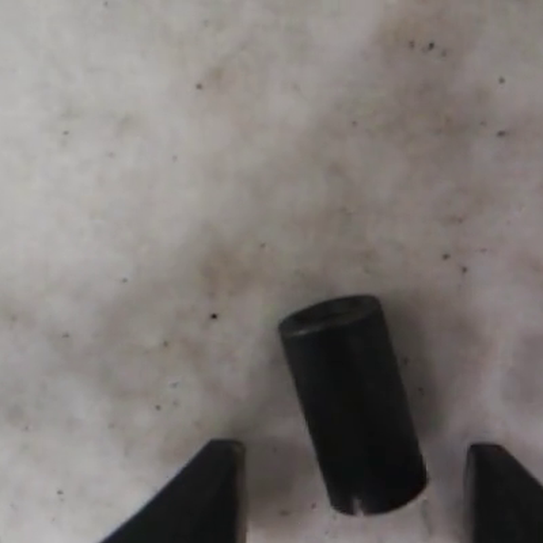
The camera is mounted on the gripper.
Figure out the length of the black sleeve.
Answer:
Around 0.036 metres
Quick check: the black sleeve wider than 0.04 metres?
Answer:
Nope
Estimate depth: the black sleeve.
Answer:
Around 0.107 metres
